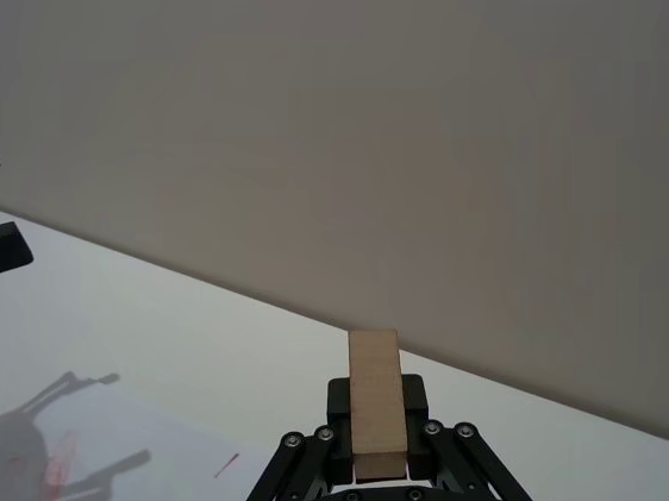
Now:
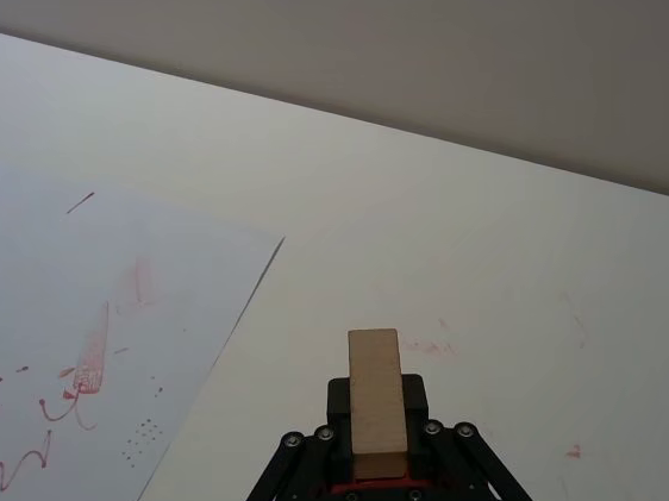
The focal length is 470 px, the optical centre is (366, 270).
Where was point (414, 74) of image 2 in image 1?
[525, 347]
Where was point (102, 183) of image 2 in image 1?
[237, 443]
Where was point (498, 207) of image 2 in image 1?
[614, 496]
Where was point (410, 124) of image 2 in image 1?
[515, 384]
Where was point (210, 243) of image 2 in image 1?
out of view
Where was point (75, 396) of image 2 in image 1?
out of view
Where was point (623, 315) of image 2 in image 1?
out of view
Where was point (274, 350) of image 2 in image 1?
out of view
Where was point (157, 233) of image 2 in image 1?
out of view
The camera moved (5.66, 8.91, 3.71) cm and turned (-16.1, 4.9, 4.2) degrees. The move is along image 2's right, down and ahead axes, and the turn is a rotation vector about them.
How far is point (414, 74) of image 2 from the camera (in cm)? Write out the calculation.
Same point in image 1: (525, 347)
Lens distortion: small
Corrected for the turn = (525, 347) rotated by (16.1, -4.9, -4.2) degrees = (481, 204)
Disparity in y = 204 − 74 = 130 px
Pixels from centre = 204 − 270 = -66 px
Depth = (focal length × move down − pixels from centre × move ahead) / disparity = (470 × 8.91 − (-66) × 3.71) / 130 = (4187.7 − (-244.86)) / 130 = 4432.56 / 130 = 34.1 cm
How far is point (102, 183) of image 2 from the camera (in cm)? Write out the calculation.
Same point in image 1: (237, 443)
Lens distortion: small
Corrected for the turn = (237, 443) rotated by (16.1, -4.9, -4.2) degrees = (210, 316)
Disparity in y = 316 − 183 = 133 px
Pixels from centre = 316 − 270 = 46 px
Depth = (focal length × move down − pixels from centre × move ahead) / disparity = (470 × 8.91 − 46 × 3.71) / 133 = (4187.7 − 170.66) / 133 = 4017.04 / 133 = 30.2 cm
